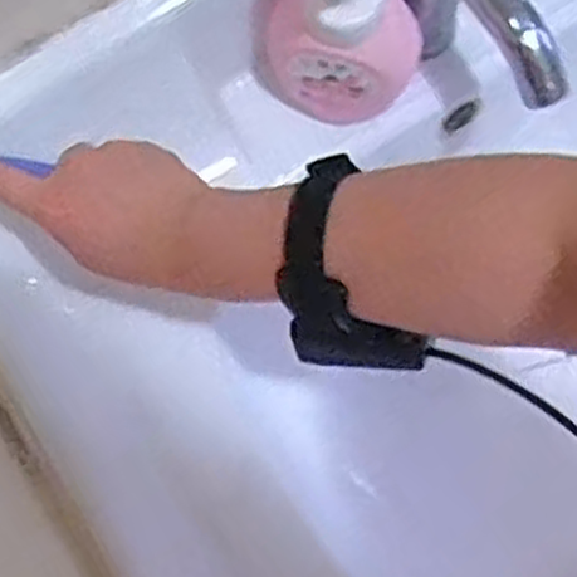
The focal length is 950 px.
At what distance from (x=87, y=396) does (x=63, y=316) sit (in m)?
0.05

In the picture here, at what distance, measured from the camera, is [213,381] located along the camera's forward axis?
58.6cm

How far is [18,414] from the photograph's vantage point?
21.49 inches

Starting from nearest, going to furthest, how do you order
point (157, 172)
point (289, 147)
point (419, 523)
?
1. point (157, 172)
2. point (419, 523)
3. point (289, 147)

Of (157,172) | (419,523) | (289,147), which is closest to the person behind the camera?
(157,172)

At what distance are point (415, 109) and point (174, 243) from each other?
227mm

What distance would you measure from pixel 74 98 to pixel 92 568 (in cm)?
26.5

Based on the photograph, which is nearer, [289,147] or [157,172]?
[157,172]

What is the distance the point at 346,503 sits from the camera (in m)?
0.57

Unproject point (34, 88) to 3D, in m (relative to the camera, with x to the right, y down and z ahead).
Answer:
(-0.143, -0.112, 0.546)

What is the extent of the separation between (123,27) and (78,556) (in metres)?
0.30

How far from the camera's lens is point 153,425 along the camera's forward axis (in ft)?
1.85

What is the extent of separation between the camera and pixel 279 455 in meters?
0.58

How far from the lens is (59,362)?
0.56 metres

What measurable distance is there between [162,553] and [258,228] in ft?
0.64

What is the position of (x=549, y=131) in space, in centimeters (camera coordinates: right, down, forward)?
(18.6, -11.1, 68.0)

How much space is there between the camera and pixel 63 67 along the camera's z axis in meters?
0.55

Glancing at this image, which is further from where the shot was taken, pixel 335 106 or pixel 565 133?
pixel 565 133

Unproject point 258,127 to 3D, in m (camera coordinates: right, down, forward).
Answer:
(-0.020, -0.104, 0.627)

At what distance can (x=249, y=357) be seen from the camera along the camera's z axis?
0.60 metres

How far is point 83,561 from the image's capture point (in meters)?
0.51

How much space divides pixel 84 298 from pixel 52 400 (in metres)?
0.07

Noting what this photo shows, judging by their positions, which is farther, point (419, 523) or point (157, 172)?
point (419, 523)
